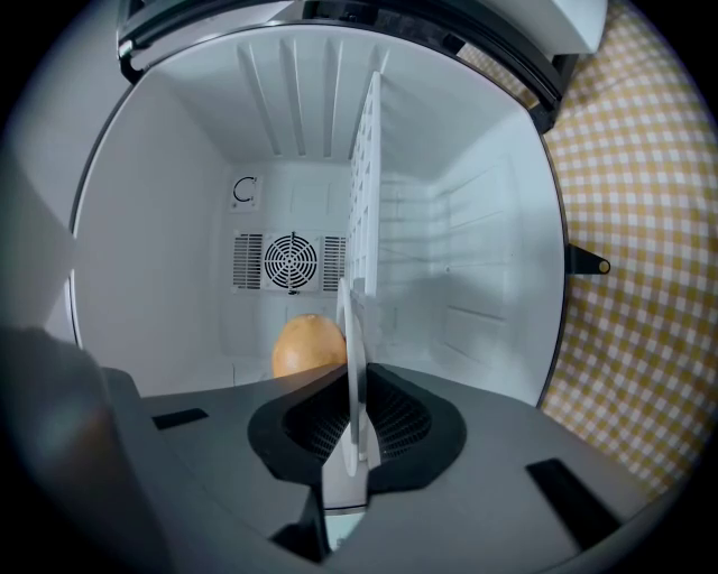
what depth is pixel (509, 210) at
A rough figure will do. approximately 15 centimeters
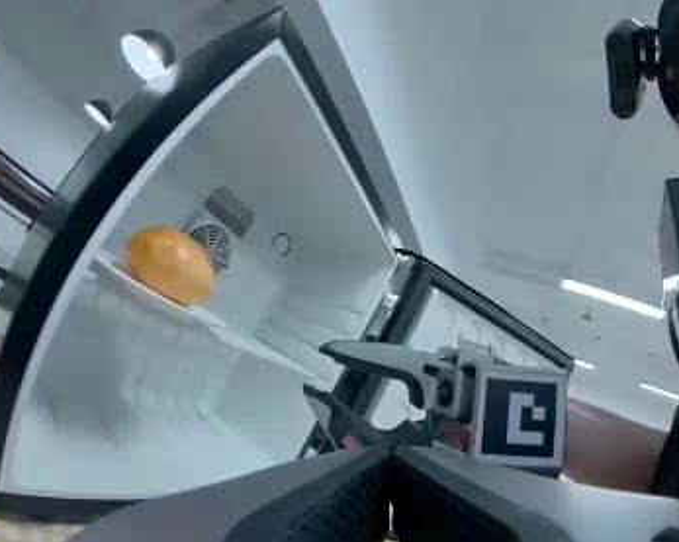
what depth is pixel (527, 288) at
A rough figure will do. approximately 412 centimeters
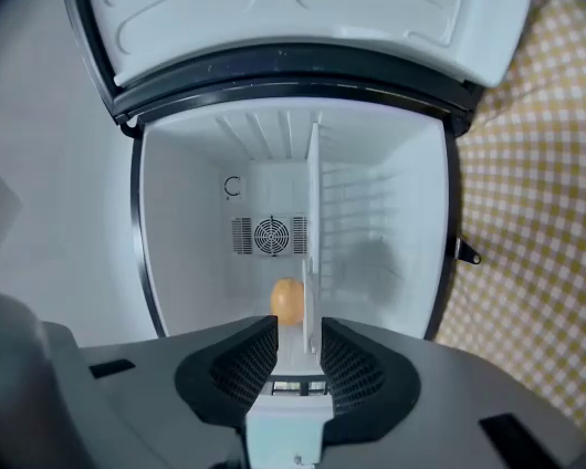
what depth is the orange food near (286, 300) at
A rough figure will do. approximately 24 centimeters
